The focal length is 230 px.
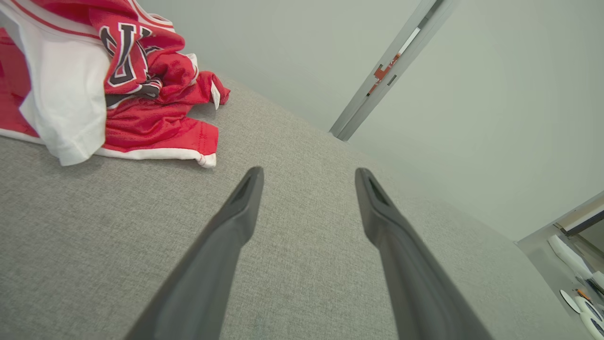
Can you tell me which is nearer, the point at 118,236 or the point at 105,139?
the point at 118,236

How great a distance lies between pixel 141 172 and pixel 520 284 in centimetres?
64.3

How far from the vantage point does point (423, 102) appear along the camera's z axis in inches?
27.78

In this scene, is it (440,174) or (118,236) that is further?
(440,174)

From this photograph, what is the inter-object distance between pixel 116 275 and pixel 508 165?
1.081 meters

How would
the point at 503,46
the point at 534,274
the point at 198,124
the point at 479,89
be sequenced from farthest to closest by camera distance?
the point at 479,89
the point at 503,46
the point at 534,274
the point at 198,124

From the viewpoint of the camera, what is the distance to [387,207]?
0.082 meters

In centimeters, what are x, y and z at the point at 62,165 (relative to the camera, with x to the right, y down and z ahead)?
(-17.5, 0.2, 16.2)

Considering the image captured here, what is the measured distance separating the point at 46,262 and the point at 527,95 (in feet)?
3.345

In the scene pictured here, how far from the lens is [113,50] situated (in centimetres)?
19.0

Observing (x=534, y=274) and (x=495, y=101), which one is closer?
(x=534, y=274)

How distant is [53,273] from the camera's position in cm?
13.3

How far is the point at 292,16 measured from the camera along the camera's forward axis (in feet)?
1.990

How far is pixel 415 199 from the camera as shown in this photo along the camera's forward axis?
440 millimetres

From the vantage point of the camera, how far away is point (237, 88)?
1.355 feet

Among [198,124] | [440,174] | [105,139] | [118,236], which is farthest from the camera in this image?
[440,174]

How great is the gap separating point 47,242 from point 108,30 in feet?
0.538

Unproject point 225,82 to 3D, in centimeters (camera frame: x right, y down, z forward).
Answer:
(-13.4, -14.2, 40.9)

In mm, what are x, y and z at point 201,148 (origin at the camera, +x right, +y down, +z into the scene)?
(-102, -15, 235)

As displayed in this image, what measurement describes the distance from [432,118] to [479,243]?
0.419 metres

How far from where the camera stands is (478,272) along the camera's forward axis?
1.184 feet

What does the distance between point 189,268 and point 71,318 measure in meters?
0.140

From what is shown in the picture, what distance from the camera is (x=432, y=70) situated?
25.69 inches
